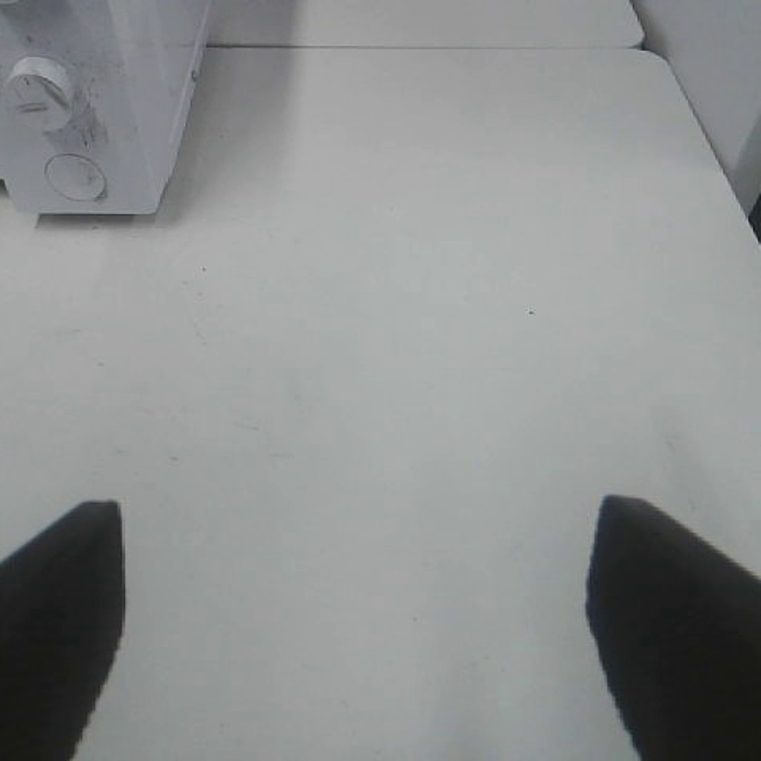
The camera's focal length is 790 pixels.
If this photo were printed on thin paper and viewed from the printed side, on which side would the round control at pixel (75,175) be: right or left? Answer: left
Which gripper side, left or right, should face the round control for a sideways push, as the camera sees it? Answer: left
